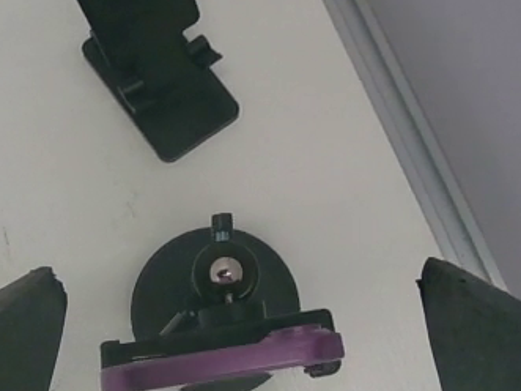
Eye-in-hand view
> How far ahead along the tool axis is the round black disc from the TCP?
0.134 meters
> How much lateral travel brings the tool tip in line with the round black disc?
0.055 meters left
